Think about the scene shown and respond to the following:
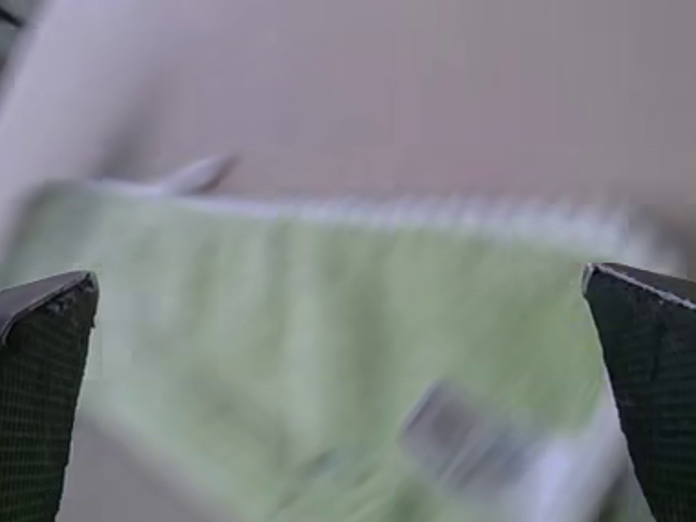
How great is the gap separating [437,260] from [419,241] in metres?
0.011

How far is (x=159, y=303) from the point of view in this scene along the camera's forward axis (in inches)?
13.39

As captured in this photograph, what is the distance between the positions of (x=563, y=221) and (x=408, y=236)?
0.053 m

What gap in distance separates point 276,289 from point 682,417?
209 millimetres

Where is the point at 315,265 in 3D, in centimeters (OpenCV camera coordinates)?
(-1.2, 0.2, 26.9)

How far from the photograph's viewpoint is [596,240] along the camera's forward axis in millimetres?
193

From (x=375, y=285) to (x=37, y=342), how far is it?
0.171 m

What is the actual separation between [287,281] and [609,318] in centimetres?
18.6

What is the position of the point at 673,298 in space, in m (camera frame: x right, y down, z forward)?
(0.036, 0.004, 0.085)

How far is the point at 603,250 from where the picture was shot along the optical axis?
0.624ft

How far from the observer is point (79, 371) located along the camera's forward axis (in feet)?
0.306

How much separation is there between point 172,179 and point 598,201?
9.95 inches

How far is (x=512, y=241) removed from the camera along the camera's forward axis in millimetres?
210

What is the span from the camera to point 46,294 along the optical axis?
0.083 metres

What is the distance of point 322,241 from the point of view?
27.0 centimetres

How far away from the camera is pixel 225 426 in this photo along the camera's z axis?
0.887ft

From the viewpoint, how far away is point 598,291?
0.104 meters

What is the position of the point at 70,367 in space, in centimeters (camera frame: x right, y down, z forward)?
(-3.5, 1.4, 8.9)
